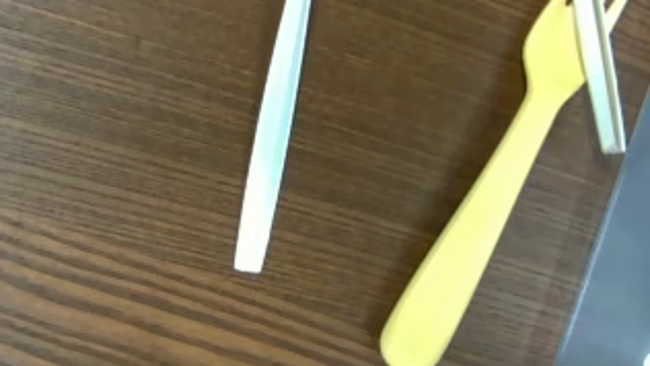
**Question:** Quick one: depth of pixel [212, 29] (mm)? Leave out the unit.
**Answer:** 213

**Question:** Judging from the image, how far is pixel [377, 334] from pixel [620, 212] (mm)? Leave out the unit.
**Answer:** 98

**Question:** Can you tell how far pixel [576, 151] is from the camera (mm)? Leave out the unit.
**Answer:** 250

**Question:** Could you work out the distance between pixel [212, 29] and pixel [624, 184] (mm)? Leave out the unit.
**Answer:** 156

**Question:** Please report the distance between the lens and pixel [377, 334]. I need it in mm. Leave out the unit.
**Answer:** 232

